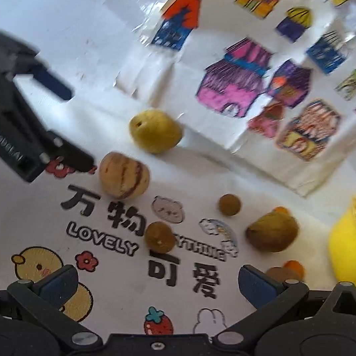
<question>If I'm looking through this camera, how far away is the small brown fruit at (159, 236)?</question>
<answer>21.7 cm from the camera.</answer>
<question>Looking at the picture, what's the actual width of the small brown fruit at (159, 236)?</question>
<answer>About 2.7 cm, judging by the image.</answer>
